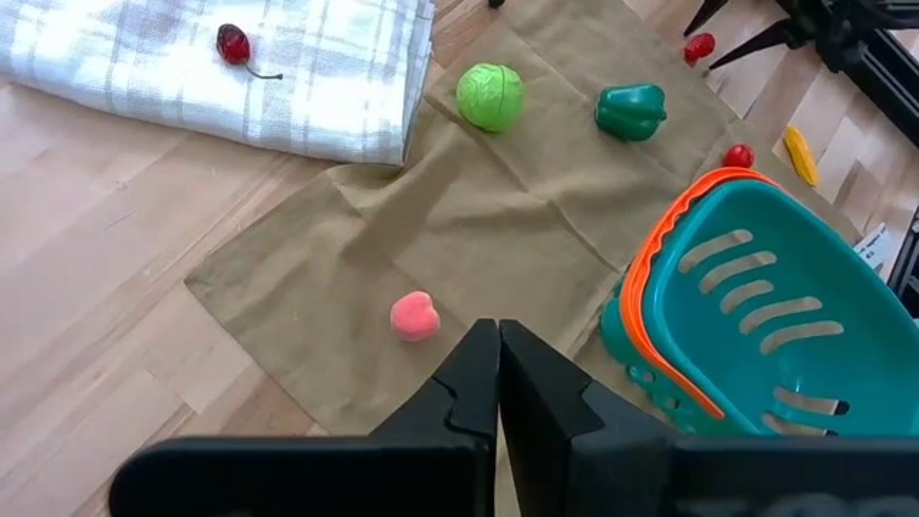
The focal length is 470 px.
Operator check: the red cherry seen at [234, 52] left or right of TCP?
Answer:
To reach the red cherry seen at [234, 52], the hand has to go left.
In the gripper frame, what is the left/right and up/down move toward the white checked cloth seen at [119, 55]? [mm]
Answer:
In the gripper's own frame, pointing the fingers straight at the white checked cloth seen at [119, 55] calls for a shift of 220 millimeters to the left and 78 millimeters up.
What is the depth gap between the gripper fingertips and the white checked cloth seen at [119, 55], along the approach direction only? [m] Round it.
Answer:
In the gripper's forward direction, the gap from the tips to the white checked cloth seen at [119, 55] measures 0.21 meters.
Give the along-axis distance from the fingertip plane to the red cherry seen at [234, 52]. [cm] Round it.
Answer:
The along-axis distance from the fingertips to the red cherry seen at [234, 52] works out to 23 centimeters.
